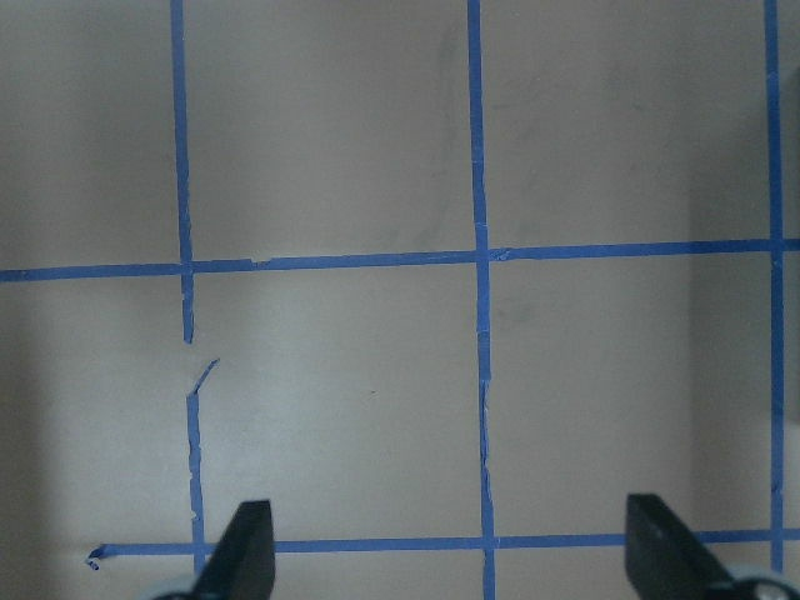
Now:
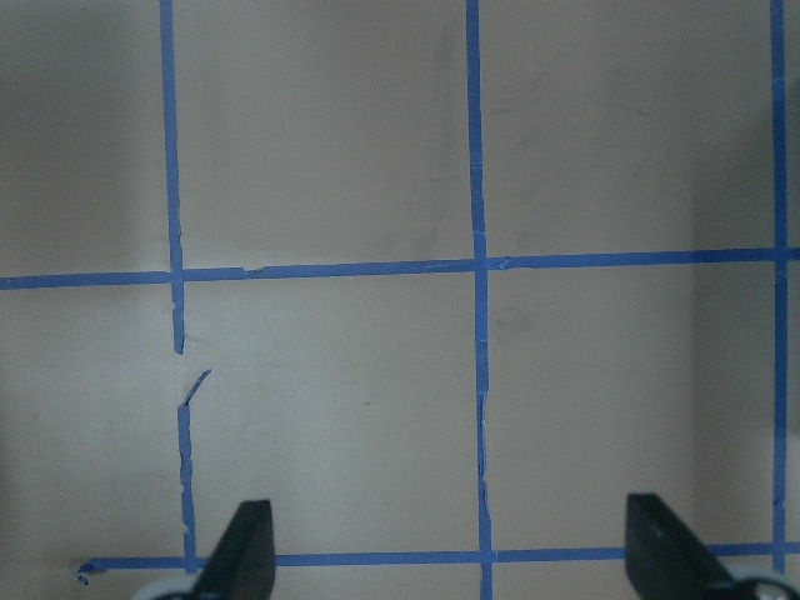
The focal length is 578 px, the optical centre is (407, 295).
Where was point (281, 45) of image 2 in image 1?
[289, 44]
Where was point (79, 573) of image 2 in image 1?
[90, 558]
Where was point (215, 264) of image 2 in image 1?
[224, 256]
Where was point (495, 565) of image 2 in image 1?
[497, 551]
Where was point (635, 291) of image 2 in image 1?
[634, 282]
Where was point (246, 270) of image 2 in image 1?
[254, 262]
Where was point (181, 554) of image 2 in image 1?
[189, 540]
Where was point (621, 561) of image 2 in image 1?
[622, 552]
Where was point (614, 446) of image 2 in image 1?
[614, 434]
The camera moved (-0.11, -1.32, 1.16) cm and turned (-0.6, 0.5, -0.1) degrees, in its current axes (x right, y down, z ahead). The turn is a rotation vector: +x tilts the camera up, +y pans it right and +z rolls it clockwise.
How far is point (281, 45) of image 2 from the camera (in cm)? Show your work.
Match in image 1: (289, 44)
Lens distortion: small
Without the rotation = (289, 44) rotated by (0.6, -0.5, 0.1) degrees = (284, 36)
Disparity in y = 36 - 45 = -9 px, too small to triangulate
Depth ≈ 46.0 cm
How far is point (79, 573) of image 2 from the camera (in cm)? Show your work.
Match in image 1: (90, 558)
Lens distortion: small
Without the rotation = (90, 558) rotated by (0.6, -0.5, 0.1) degrees = (84, 551)
Disparity in y = 551 - 573 = -22 px
Pixels from centre = 551 - 295 = 256 px
Depth = (focal length * move down - pixels from centre * move ahead) / disparity = (578 * (-1.32) - 256 * 1.16) / (-22) = (-762.96 - 296.96) / (-22) = -1059.92 / (-22) = 48.2 cm
